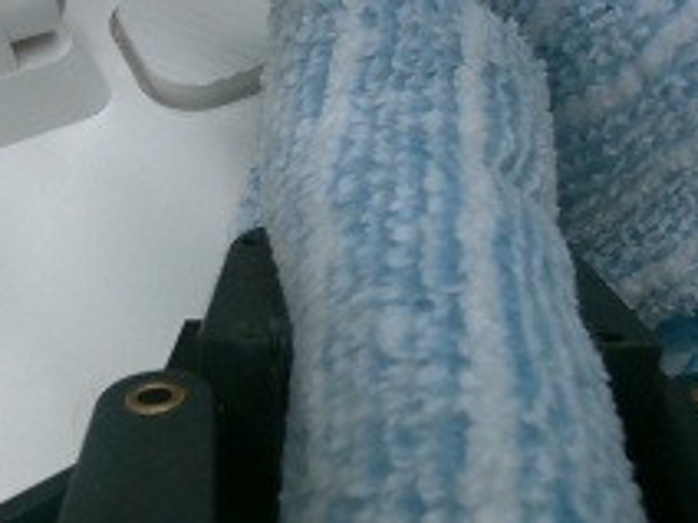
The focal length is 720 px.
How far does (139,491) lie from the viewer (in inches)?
2.28

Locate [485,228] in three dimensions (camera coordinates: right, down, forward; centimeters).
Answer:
(1.4, -0.3, 7.5)

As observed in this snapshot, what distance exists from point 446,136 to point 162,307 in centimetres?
7.4

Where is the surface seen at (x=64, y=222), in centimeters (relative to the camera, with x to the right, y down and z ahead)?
(-5.8, -0.8, 14.4)

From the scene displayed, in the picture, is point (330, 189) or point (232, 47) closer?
point (330, 189)

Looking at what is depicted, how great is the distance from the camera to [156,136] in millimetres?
158

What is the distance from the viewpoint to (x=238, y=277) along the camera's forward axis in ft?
0.272

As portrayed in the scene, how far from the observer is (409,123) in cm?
8.4

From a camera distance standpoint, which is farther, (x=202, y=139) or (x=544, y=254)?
(x=202, y=139)

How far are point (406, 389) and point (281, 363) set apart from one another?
0.015m

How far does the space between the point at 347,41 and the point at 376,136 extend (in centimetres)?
1.7

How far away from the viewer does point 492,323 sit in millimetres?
67

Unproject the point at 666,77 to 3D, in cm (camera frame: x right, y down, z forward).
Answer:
(4.4, -2.6, 10.0)

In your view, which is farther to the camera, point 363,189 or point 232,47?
point 232,47

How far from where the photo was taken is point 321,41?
0.307 feet

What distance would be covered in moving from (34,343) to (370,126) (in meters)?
0.080

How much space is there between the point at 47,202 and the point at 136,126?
0.027 metres

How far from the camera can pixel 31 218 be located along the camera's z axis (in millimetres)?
143

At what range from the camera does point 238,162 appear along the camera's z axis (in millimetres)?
156

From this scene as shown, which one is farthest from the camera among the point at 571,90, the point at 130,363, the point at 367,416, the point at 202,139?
the point at 202,139

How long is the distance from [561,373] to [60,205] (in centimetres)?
11.4

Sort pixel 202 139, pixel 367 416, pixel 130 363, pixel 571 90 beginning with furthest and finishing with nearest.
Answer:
1. pixel 202 139
2. pixel 130 363
3. pixel 571 90
4. pixel 367 416

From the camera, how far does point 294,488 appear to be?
0.065 m
